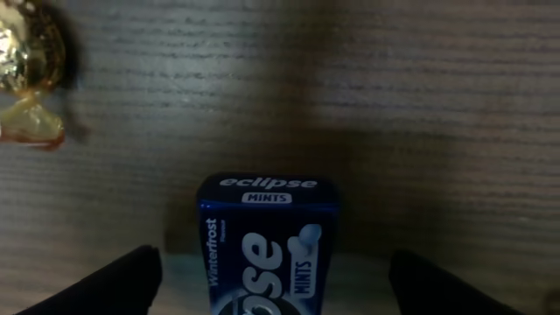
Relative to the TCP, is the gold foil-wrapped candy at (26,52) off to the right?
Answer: no
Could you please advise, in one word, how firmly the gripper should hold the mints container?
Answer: Gently
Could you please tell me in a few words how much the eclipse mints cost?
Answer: Can't tell from the photo.
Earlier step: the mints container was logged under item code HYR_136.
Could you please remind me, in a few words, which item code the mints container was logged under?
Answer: Item code HYR_136.
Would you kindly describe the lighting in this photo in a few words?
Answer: Rather dim, with soft shadows.
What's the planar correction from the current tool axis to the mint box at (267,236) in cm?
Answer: 0.3 to the left / 2.2 up
